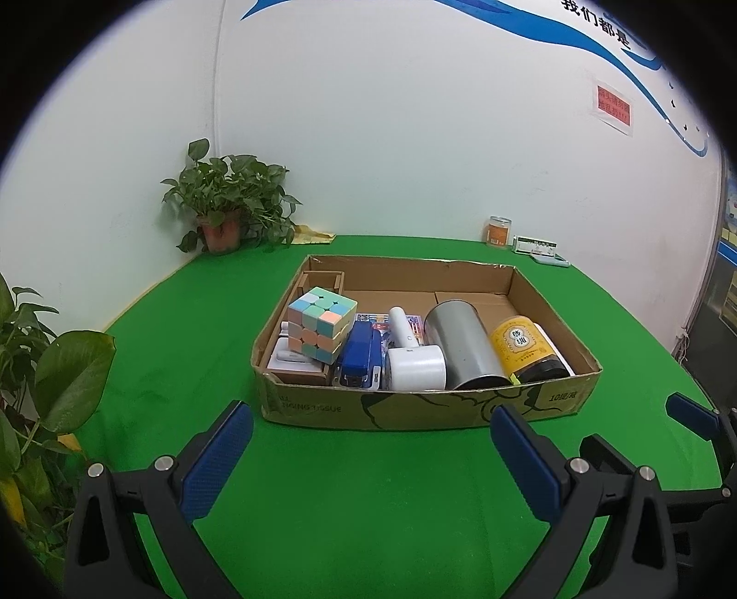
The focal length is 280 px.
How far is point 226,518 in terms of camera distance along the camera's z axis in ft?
0.640

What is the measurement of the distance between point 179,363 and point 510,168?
111.5cm

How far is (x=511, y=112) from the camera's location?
716 millimetres

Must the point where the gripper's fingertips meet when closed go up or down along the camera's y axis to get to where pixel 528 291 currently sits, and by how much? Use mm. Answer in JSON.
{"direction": "up", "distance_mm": 90}

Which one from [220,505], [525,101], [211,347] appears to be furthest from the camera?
[525,101]

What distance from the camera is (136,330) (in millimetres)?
450

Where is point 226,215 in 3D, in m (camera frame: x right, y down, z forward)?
(-0.465, -0.330, 0.769)

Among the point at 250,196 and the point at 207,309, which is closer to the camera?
the point at 207,309

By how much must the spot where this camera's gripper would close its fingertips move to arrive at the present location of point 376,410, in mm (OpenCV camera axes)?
(2, 57, 148)

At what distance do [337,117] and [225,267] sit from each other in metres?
0.614

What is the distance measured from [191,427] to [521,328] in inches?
17.07

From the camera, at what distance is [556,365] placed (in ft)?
0.878

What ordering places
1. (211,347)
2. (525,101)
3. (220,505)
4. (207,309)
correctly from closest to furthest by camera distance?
(220,505) < (211,347) < (207,309) < (525,101)

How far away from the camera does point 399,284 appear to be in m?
0.582

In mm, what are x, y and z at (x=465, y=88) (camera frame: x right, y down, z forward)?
(312, -789, 690)

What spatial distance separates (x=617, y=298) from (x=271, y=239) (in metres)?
1.646

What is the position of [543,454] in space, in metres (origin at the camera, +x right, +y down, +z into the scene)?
(0.056, 0.044, 0.074)

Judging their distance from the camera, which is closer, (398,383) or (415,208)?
(398,383)

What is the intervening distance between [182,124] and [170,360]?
2.571 ft

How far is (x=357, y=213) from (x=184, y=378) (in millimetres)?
795

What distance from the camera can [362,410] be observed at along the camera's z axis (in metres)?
0.279

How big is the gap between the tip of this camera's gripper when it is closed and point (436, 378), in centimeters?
16.5

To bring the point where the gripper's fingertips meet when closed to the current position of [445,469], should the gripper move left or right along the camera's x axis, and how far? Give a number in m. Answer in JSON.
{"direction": "right", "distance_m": 0.074}

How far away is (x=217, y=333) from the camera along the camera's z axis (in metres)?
0.453

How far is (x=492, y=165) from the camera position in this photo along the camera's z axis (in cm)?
83.6

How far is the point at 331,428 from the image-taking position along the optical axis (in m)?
0.298

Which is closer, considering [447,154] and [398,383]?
[398,383]
